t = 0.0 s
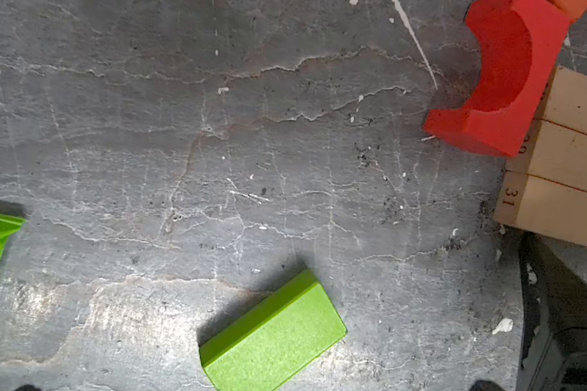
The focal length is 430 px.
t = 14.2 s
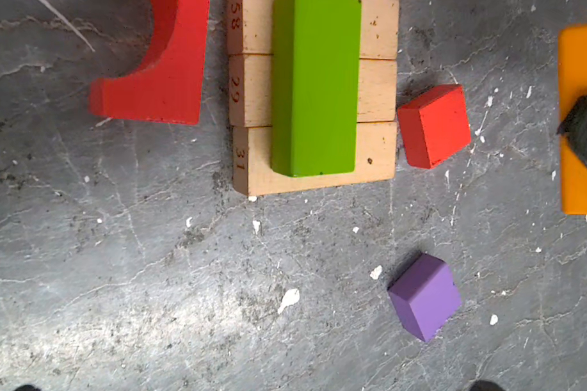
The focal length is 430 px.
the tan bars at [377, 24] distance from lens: 0.180 m.
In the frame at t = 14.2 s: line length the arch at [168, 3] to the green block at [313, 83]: 0.055 m.
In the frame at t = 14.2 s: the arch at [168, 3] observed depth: 0.132 m.
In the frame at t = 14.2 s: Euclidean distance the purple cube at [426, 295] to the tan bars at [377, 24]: 0.127 m.
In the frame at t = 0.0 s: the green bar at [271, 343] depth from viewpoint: 0.185 m.
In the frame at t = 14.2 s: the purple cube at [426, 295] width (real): 0.035 m.
